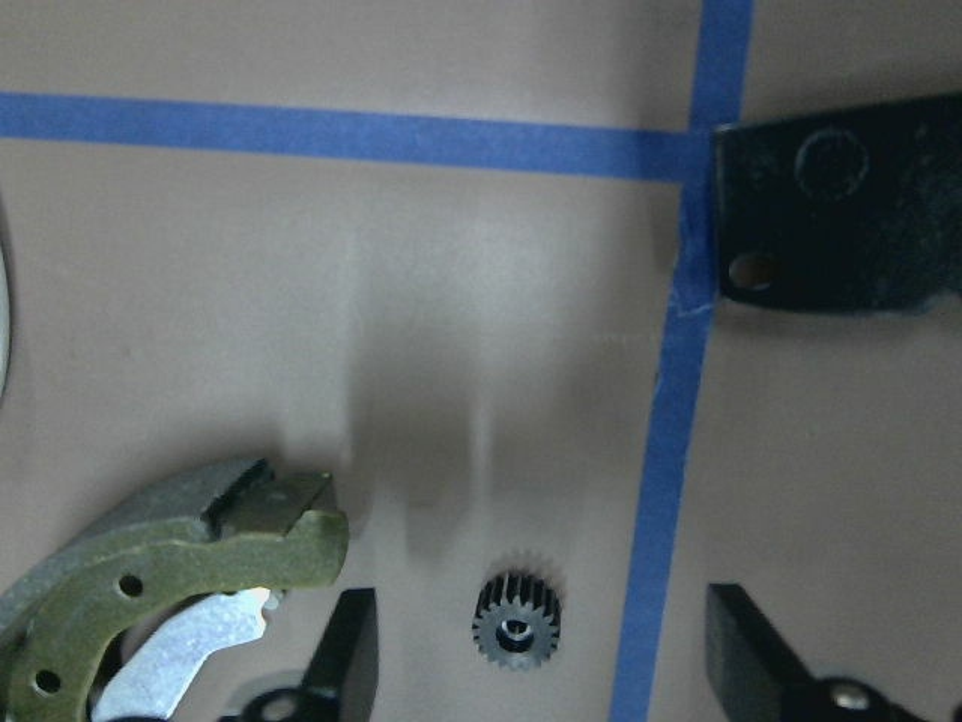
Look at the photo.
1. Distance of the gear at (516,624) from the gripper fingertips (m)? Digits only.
0.017
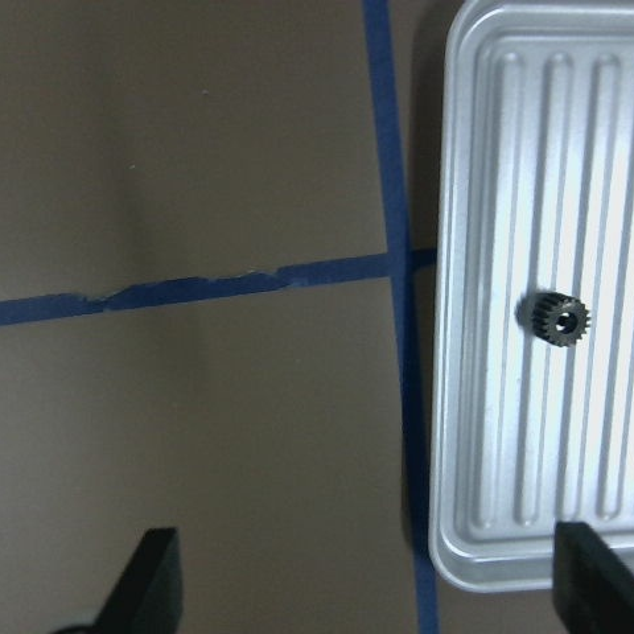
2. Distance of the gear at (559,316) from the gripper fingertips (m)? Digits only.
0.140
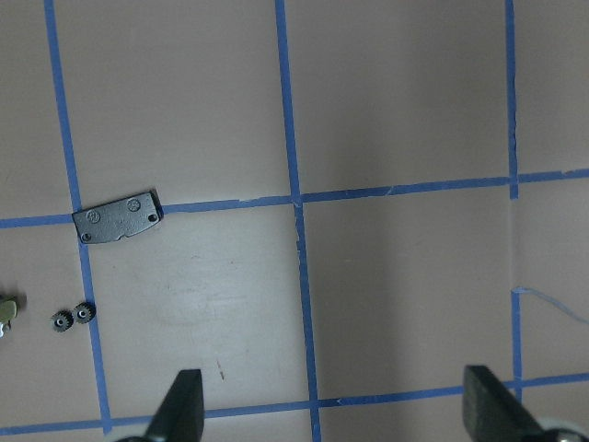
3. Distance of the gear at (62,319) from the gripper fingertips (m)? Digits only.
0.413
